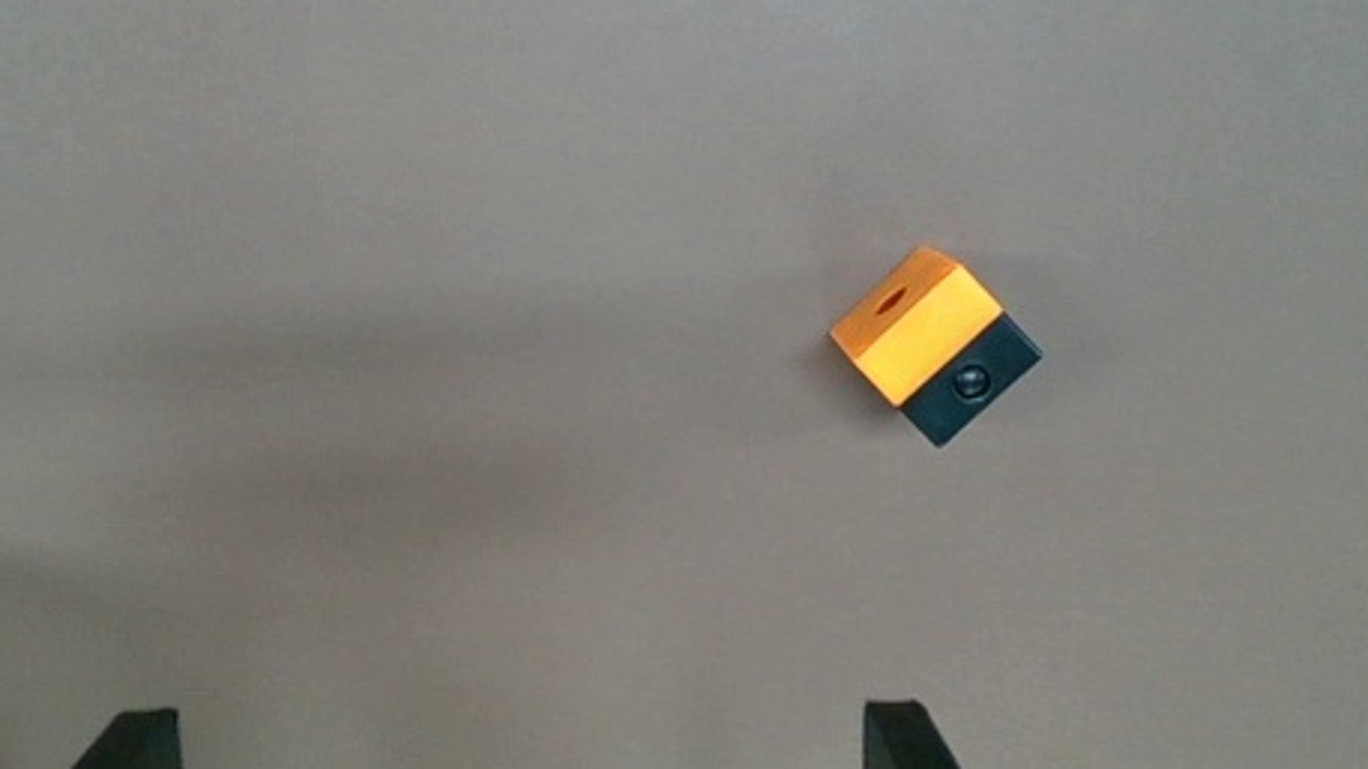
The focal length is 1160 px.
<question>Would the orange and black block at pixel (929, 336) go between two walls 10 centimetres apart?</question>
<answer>yep</answer>
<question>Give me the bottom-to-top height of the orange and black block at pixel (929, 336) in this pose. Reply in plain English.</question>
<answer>I'd say 7.5 centimetres.</answer>
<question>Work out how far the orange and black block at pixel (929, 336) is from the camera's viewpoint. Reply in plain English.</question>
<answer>Approximately 57.5 centimetres.</answer>
